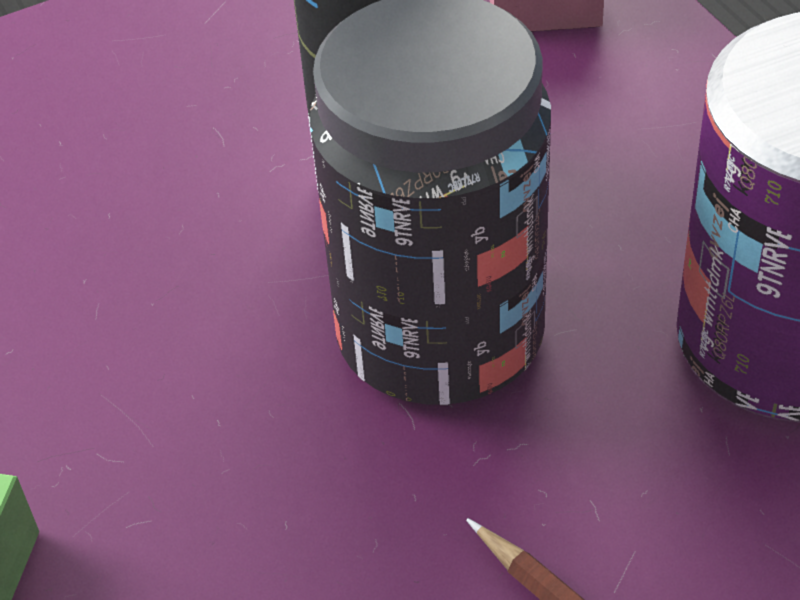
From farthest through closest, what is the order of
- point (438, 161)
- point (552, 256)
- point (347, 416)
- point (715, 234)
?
point (552, 256), point (347, 416), point (715, 234), point (438, 161)

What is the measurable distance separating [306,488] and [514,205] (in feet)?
0.373

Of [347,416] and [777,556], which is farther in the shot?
[347,416]

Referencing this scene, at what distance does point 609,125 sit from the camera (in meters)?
0.586

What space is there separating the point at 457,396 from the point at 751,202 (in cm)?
11.6

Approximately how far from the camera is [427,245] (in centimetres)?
44.0

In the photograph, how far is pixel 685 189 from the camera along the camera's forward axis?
56.2 centimetres

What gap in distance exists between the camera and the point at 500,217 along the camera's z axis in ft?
1.443

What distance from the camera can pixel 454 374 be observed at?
1.589 ft

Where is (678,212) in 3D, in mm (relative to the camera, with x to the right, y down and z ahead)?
(99, -31, 555)

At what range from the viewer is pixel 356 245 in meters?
0.452

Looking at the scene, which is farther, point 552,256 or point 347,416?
point 552,256

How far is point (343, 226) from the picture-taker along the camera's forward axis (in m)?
0.451

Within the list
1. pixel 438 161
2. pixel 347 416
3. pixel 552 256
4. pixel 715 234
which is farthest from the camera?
pixel 552 256

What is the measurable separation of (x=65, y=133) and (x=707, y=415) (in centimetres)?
26.9

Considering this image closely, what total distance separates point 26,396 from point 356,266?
0.130 metres

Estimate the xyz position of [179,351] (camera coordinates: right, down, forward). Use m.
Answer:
(-0.074, 0.017, 0.523)

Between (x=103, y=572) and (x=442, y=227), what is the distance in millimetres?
147

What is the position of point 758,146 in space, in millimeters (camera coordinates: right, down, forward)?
(96, -41, 419)

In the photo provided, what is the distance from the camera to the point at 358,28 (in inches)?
17.50

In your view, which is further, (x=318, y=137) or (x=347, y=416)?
(x=347, y=416)

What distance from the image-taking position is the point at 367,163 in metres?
0.430

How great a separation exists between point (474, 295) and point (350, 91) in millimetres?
74
